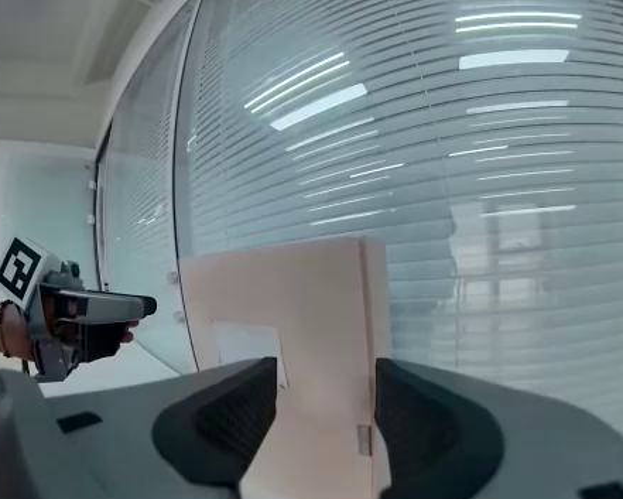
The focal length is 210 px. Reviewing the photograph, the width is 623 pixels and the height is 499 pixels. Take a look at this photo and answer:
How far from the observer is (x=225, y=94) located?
1.284 ft

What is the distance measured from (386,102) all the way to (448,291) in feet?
0.788

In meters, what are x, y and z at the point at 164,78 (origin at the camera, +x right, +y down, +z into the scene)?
(-0.564, -0.648, 0.589)

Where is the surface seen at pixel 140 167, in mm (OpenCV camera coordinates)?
(-645, -307, 655)

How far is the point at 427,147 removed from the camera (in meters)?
0.210

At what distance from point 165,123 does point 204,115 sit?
0.786 ft

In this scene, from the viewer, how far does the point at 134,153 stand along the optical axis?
70.5 centimetres

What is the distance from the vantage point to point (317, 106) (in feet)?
0.918

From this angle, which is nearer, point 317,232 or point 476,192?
point 476,192

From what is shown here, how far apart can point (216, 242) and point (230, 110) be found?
0.273 m

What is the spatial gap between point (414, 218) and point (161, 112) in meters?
0.837

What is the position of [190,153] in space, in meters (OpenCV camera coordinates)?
(-0.299, -0.235, 0.460)

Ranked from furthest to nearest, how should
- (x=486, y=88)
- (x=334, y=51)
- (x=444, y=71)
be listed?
(x=334, y=51)
(x=444, y=71)
(x=486, y=88)

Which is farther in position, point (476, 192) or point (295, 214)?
point (295, 214)

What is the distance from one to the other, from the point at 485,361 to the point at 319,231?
0.261 metres

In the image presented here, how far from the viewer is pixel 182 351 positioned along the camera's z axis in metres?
0.515

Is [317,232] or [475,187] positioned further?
[317,232]

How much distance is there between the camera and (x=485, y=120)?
6.73 inches

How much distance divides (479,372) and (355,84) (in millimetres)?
398

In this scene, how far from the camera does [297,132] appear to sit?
30.0cm

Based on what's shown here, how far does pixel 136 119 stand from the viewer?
2.419 ft

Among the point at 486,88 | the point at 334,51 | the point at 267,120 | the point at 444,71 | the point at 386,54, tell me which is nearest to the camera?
the point at 486,88

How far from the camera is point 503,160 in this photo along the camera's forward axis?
166 millimetres
